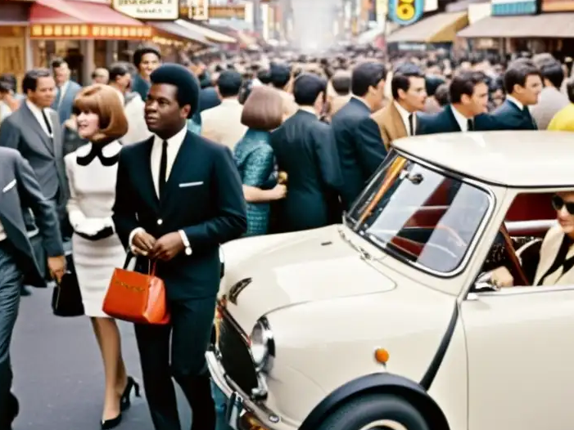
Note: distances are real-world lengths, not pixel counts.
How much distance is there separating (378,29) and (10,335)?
73.5 metres

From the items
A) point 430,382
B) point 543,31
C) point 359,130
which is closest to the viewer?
point 430,382

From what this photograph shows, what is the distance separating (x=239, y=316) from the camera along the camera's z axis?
4.63 meters

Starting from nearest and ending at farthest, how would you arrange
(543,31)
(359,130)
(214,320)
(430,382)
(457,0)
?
(430,382) → (214,320) → (359,130) → (543,31) → (457,0)

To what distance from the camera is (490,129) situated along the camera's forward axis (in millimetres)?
7702

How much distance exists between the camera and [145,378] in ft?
15.1

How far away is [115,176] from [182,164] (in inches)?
35.7

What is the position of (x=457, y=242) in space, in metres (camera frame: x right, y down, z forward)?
(0.80, 0.13, 4.38)

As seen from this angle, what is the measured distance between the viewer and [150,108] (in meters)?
4.41

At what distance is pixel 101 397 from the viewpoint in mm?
5914

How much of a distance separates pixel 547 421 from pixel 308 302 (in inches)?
48.9

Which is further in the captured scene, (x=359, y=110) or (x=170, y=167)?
(x=359, y=110)

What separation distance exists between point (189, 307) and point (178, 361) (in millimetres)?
274

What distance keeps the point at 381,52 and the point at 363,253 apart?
6161cm

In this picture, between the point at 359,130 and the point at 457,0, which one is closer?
the point at 359,130

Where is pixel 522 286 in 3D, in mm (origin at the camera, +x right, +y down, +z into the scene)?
(1138, 347, 4487)

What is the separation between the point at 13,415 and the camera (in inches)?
210

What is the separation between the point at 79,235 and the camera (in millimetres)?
5428

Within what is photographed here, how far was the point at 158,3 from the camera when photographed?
73.6 feet

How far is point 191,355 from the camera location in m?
4.53

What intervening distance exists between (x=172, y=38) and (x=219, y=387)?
21.8 metres

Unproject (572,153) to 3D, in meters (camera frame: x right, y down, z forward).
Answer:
(1.47, -0.32, 4.74)

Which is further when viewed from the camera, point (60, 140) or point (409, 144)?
point (60, 140)
